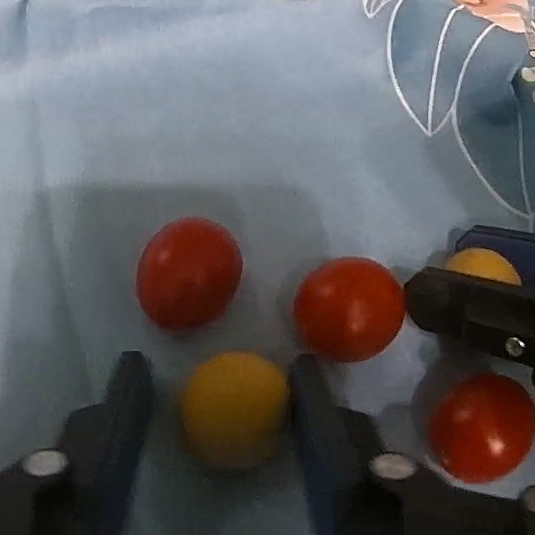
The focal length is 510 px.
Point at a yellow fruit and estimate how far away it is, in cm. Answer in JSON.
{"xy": [235, 396], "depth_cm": 10.6}
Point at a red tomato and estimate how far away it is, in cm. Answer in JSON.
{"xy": [347, 303], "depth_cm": 12.0}
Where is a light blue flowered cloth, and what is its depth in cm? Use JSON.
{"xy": [1, 18], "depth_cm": 15.5}
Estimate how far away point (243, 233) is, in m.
0.150
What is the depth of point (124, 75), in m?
0.175
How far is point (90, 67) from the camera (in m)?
0.173
